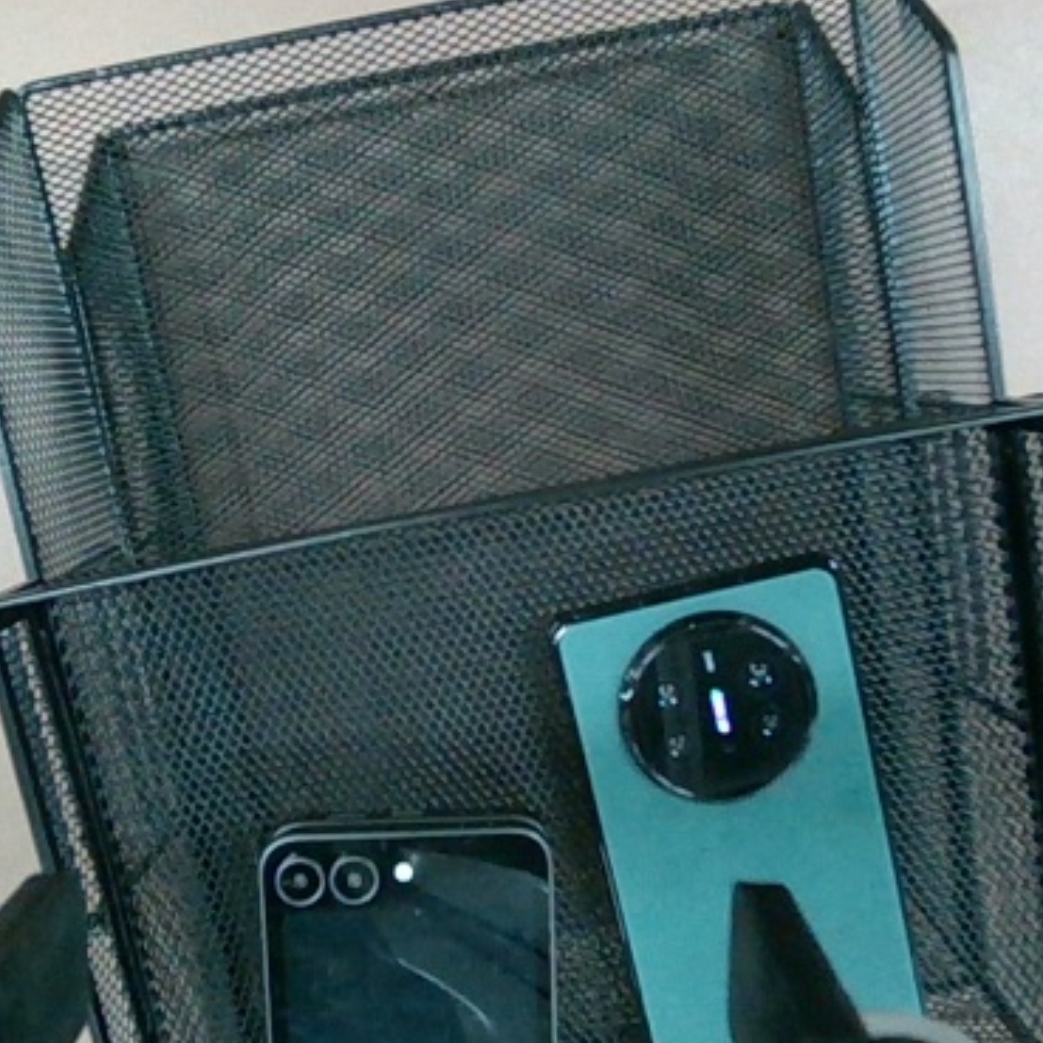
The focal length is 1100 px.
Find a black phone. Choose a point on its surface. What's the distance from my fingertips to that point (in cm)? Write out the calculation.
Where the fingertips would meet: at (418, 908), depth ≈ 16.4 cm
Black phone: at (411, 979), depth ≈ 27.6 cm
Ahead = object depth - fingertip depth = 27.6 - 16.4 = 11.2 cm
Right of the fingertips ≈ -0.9 cm
Down from the fingertips ≈ 5.9 cm
Total distance = √(ahead² + right² + down²) = √(11.2² + (-0.9)² + 5.9²) = 12.7 cm
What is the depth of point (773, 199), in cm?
38.0
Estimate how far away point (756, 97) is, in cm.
37.5
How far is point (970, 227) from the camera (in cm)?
25.9
